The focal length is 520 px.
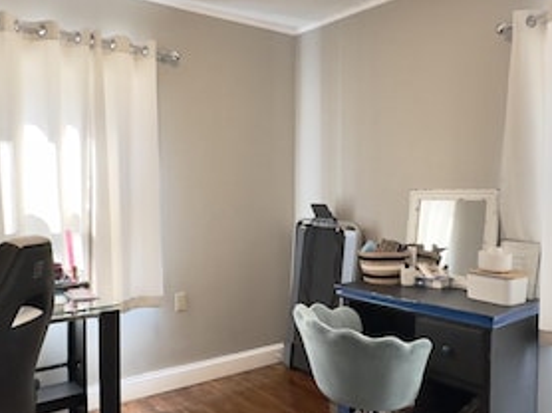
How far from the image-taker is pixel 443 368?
2.40 metres

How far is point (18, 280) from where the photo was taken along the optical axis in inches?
57.2

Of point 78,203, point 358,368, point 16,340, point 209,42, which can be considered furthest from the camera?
point 209,42

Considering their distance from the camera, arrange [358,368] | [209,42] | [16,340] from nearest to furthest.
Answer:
[16,340] → [358,368] → [209,42]

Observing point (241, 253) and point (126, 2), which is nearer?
point (126, 2)

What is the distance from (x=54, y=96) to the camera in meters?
2.67

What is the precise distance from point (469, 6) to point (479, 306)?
5.19 ft

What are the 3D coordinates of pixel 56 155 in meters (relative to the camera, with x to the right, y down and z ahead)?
(-1.16, -0.26, 2.67)

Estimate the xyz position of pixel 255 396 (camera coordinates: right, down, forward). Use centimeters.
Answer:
(-14, 118, 317)

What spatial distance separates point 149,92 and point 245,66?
84cm

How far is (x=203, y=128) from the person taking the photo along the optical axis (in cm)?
337

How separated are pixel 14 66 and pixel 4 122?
282 mm

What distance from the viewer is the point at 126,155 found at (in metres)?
2.93

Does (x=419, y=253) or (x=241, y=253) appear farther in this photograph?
(x=241, y=253)

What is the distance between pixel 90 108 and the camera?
2.80m

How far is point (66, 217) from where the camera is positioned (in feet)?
8.91

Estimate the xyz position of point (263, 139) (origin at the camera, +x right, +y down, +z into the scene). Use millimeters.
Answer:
(-101, -466, 3686)

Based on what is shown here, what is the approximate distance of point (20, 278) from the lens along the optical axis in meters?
1.46

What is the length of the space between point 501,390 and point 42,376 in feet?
7.65

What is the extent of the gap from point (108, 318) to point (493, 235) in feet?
6.34

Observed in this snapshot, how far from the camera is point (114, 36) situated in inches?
114

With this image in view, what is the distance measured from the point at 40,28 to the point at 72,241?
1.11 metres
